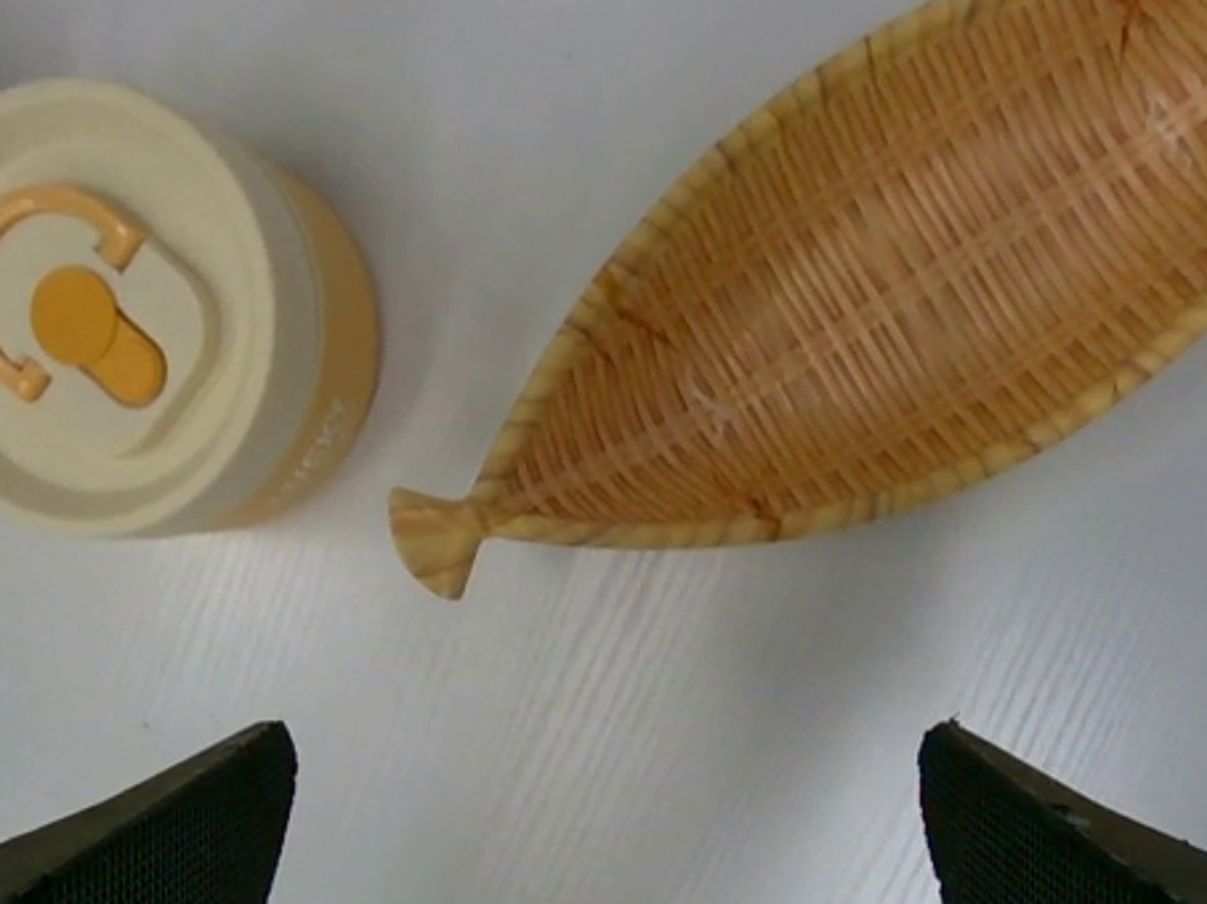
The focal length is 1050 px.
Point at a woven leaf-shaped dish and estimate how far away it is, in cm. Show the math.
Location: (971, 232)
Endpoints: (819, 69), (1054, 439)
Apparent size = √((1054 - 819)² + (439 - 69)²) = 438 px
True size ≈ 10.7 cm
Depth = focal length · true size / apparent size = 1050 · 10.7 / 438 = 25.7 cm
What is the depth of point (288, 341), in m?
0.260
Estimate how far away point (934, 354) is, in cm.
27.2
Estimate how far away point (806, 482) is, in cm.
26.5
